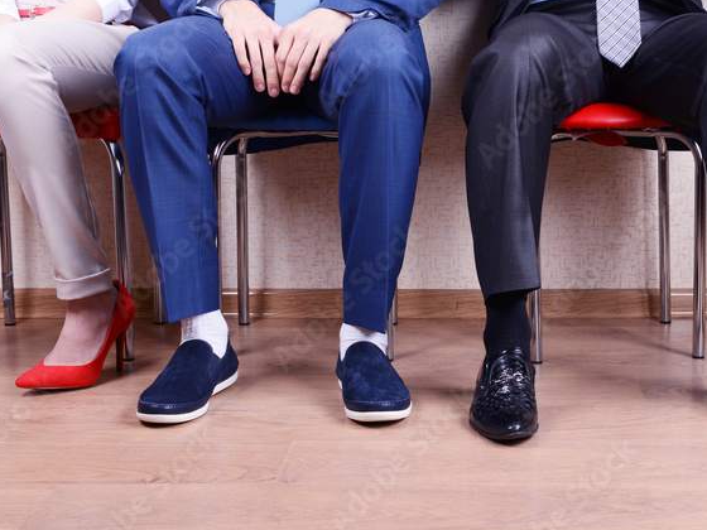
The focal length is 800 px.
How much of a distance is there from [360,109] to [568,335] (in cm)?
76

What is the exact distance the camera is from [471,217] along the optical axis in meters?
1.17

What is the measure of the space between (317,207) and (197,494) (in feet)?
3.35

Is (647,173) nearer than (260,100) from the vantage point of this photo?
No

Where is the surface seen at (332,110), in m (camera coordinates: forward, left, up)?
(1.29, 0.03, 0.25)

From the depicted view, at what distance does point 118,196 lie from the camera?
1541 mm

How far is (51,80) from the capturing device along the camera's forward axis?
134cm

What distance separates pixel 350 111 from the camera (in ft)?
4.00

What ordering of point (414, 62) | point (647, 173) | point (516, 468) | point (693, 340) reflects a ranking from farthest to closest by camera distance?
point (647, 173) > point (693, 340) > point (414, 62) > point (516, 468)

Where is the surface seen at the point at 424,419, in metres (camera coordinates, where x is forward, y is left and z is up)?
(1.20, -0.11, -0.23)

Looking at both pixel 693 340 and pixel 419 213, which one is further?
pixel 419 213

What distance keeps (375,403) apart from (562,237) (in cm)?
88

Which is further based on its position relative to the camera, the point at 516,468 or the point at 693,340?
the point at 693,340

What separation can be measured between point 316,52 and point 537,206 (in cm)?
43

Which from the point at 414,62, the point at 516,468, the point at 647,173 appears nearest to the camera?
the point at 516,468

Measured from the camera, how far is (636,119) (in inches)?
51.8

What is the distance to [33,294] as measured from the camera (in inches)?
80.2

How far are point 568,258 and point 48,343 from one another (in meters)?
1.15

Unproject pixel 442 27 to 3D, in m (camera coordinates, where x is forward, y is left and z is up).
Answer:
(1.79, -0.20, 0.54)

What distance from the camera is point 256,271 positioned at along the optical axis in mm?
1964

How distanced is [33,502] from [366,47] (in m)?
0.75

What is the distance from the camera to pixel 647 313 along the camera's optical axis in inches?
71.9

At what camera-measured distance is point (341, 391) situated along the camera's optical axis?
133 cm
